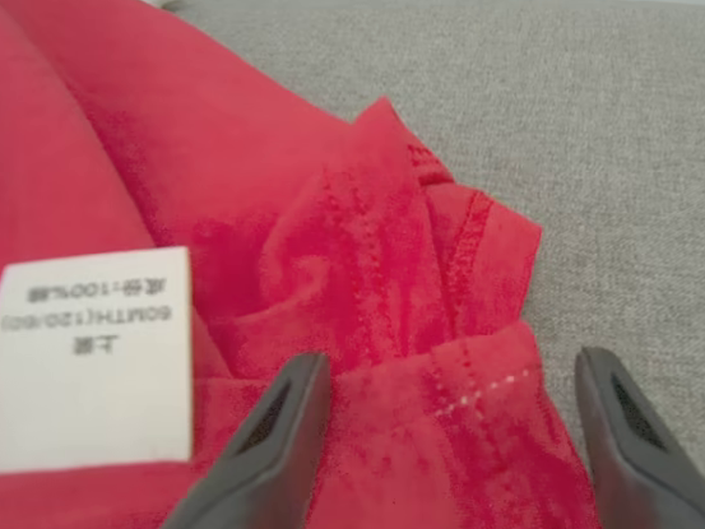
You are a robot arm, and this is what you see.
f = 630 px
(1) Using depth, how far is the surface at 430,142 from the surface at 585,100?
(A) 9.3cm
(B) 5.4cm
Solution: (B)
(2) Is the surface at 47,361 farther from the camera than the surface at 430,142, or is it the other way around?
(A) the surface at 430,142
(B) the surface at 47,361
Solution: (A)
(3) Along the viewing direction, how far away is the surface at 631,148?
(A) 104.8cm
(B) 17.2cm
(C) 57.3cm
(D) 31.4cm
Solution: (B)
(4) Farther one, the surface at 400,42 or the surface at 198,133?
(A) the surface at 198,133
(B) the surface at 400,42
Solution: (B)
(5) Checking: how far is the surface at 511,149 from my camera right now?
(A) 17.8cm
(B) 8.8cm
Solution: (A)
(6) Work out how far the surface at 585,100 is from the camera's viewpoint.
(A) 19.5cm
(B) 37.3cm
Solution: (A)
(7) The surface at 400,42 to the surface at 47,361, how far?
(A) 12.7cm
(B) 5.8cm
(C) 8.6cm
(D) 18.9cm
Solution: (D)
